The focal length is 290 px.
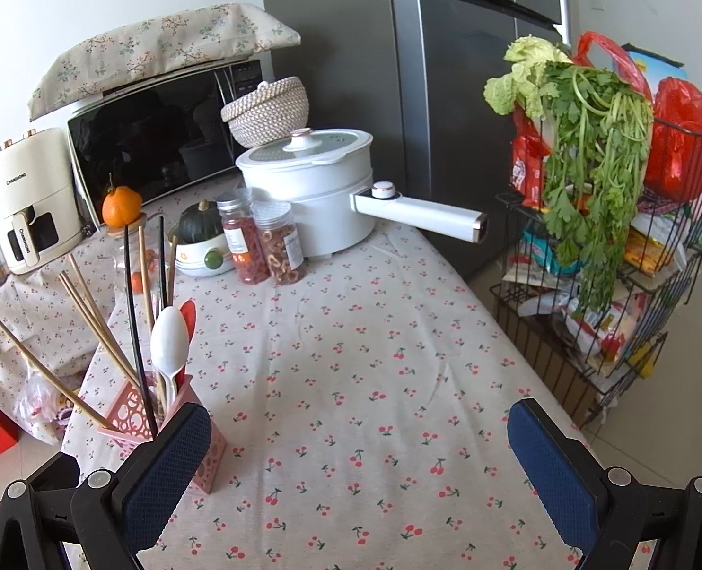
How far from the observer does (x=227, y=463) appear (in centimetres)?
30.4

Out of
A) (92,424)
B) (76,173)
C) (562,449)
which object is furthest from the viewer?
(76,173)

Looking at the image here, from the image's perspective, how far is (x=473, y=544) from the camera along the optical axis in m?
0.205

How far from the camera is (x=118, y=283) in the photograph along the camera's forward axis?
0.621m

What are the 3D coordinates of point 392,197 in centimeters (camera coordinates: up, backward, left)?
(13.3, -51.7, -6.3)

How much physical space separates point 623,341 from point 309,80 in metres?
0.949

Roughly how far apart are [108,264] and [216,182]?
1.075 feet

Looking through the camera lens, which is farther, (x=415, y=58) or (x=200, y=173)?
(x=200, y=173)

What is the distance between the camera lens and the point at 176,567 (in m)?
0.205

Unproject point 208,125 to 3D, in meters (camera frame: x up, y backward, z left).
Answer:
(0.358, -0.678, 0.319)

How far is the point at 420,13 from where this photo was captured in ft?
1.686

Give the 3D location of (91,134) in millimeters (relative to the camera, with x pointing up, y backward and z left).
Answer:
(304, -509, 520)

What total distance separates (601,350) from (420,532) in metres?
0.387

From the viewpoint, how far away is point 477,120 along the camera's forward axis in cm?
74.4

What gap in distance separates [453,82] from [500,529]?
2.535ft

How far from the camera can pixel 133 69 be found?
1.608 ft

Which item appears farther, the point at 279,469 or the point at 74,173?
the point at 74,173

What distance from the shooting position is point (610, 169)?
0.823 ft

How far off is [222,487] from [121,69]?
721 mm

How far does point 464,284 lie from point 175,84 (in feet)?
2.265

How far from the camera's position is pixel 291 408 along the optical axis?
1.174 ft

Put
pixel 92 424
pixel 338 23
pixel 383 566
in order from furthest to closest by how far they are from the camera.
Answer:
pixel 338 23, pixel 92 424, pixel 383 566
